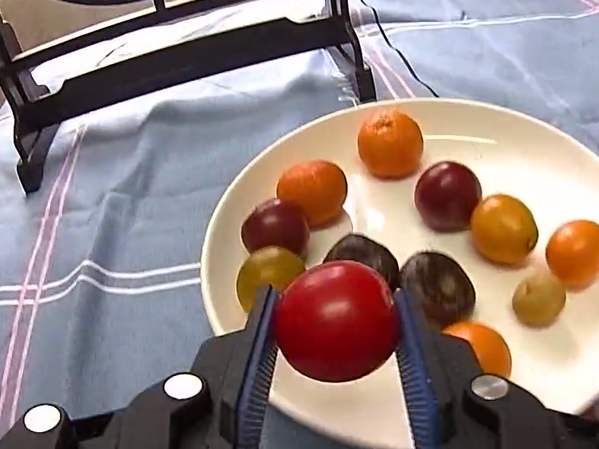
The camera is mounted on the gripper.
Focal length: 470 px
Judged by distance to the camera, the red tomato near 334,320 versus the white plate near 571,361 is closer.
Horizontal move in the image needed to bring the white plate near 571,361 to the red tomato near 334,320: left.
